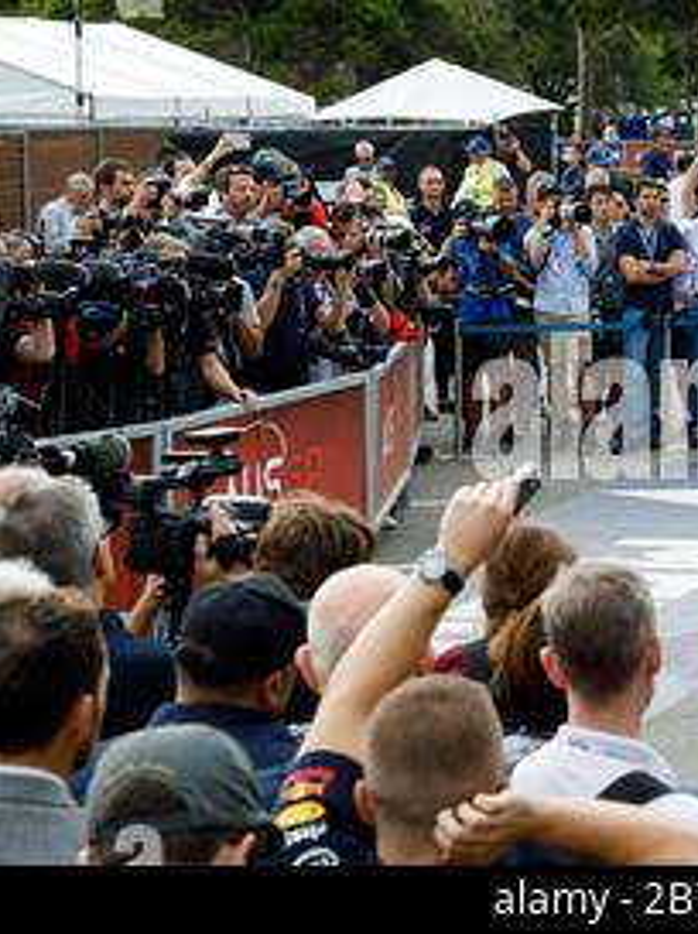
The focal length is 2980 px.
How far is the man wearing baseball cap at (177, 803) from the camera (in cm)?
500.4
